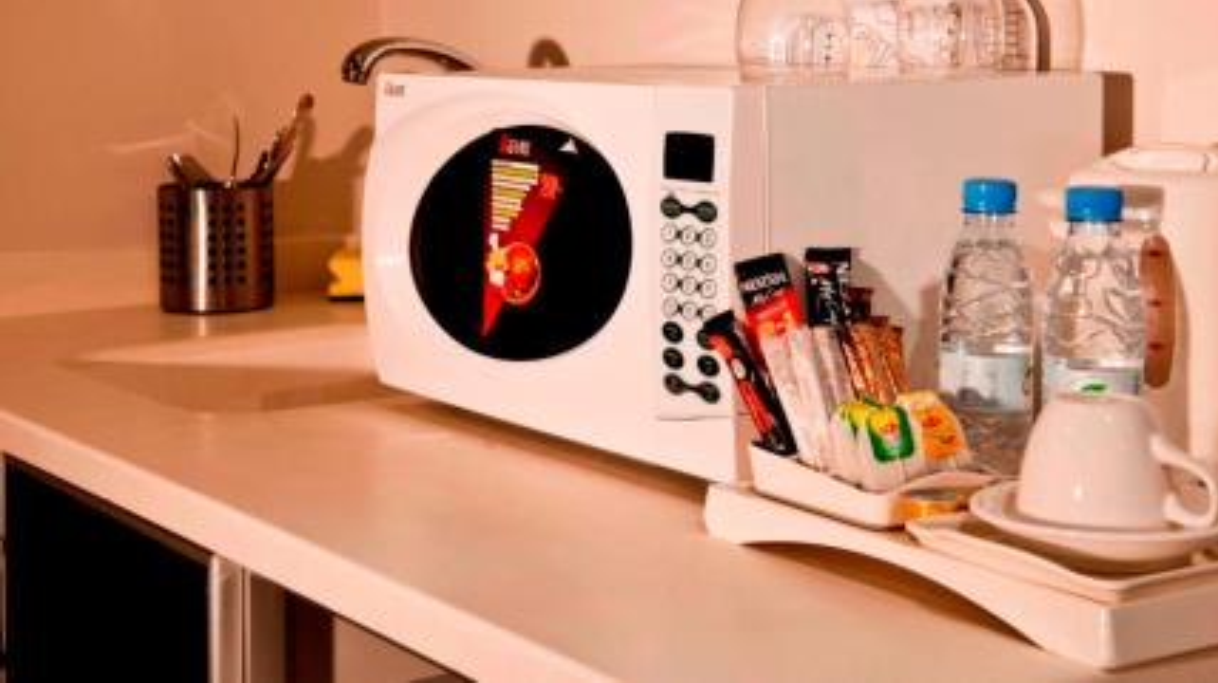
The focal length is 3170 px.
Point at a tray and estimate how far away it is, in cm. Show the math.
Position in the image: (843, 493)
Edges: (752, 482), (988, 482)
Apparent span = 988 − 752 = 236 px
Physical span ≈ 13.4 cm
Depth = focal length × physical span / apparent span = 3170 × 13.4 / 236 = 180.0 cm
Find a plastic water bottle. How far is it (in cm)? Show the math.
Position in the image: (988, 328)
Edges: (983, 180), (994, 470)
Apparent span = √((994 − 983)² + (470 − 180)²) = 290 px
Physical span ≈ 17.3 cm
Depth = focal length × physical span / apparent span = 3170 × 17.3 / 290 = 189.1 cm
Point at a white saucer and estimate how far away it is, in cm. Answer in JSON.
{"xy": [1102, 539], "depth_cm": 164.3}
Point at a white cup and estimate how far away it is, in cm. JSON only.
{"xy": [1108, 468], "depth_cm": 165.6}
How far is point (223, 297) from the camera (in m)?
2.774
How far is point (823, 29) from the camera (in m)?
2.128
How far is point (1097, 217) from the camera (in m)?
1.793
